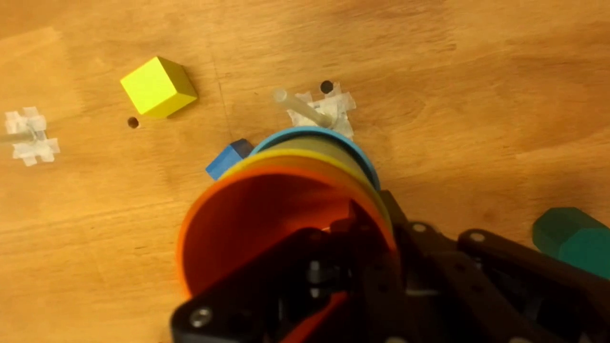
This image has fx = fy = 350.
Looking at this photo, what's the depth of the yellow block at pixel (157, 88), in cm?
approximately 24.3 cm

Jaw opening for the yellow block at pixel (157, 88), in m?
approximately 0.044 m

